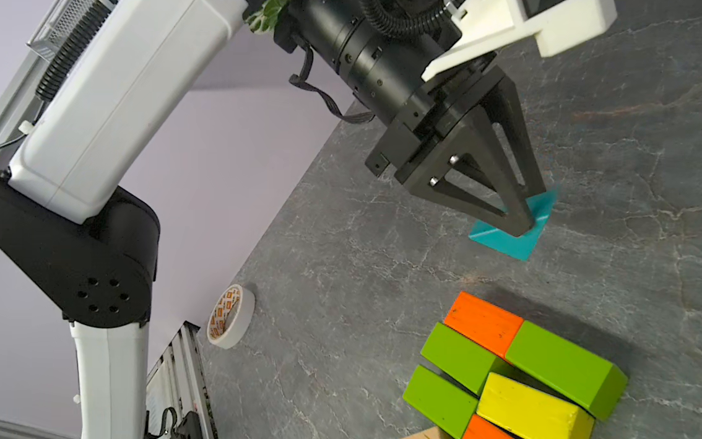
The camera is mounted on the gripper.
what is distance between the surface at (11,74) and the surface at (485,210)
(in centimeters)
64.8 centimetres
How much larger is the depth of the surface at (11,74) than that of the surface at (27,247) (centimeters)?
30.8 centimetres
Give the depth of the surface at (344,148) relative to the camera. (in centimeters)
65.9 centimetres
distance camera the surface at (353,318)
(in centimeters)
45.5 centimetres
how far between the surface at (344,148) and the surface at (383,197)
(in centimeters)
16.0 centimetres
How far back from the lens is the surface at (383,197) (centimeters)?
52.8 centimetres
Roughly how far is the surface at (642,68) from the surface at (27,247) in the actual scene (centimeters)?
47.9 centimetres
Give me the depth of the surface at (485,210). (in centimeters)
26.4 centimetres
